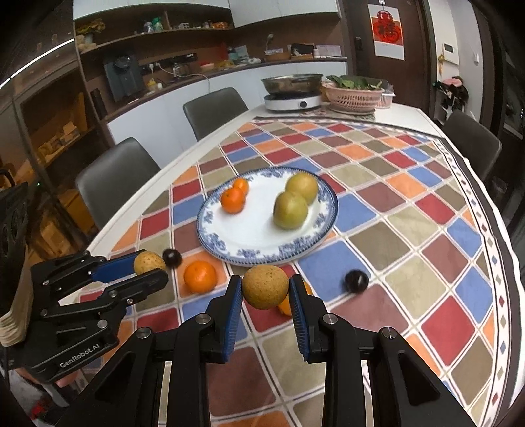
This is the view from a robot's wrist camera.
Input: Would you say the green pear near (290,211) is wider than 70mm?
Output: nope
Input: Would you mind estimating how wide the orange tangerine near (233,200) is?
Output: 38mm
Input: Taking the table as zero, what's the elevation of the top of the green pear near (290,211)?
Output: 49mm
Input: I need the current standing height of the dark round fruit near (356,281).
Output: 24mm
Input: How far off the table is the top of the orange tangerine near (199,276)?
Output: 33mm
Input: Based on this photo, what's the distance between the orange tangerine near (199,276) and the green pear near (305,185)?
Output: 183mm
